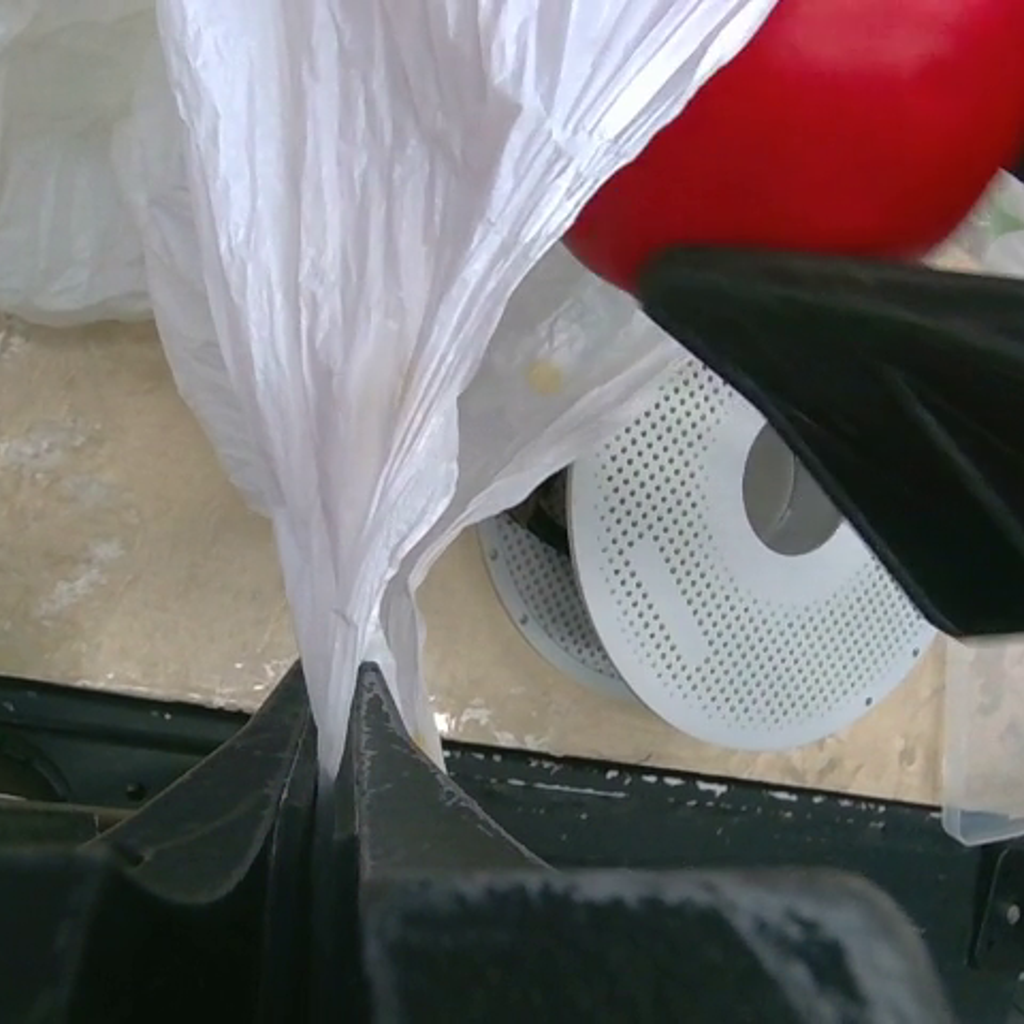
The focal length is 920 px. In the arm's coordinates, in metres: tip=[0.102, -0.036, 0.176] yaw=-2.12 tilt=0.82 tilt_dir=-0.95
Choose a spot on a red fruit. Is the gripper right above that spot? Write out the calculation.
Red fruit: pixel (837, 148)
Spot straight below the gripper: (162, 544)
Offset right in the picture ~ 0.053 m
Offset up in the picture ~ 0.077 m
Picture right, in the arm's axes = (cos(yaw), sin(yaw)) = (cos(-2.12), sin(-2.12)) = (-0.522, -0.853)
Picture up, in the arm's axes = (-sin(yaw), cos(yaw)) = (0.853, -0.522)
Move = offset right * picture right + offset up * picture up = 0.053 * (-0.522, -0.853) + 0.077 * (0.853, -0.522) = (0.038, -0.085) m
Target = tip + move = (0.102, -0.036) + (0.038, -0.085) = (0.140, -0.121) m
Length of the move = sqrt(0.038**2 + (-0.085)**2) = 0.093 m
Lined up (within 0.02 m)? 0.093 >= 0.02, so no
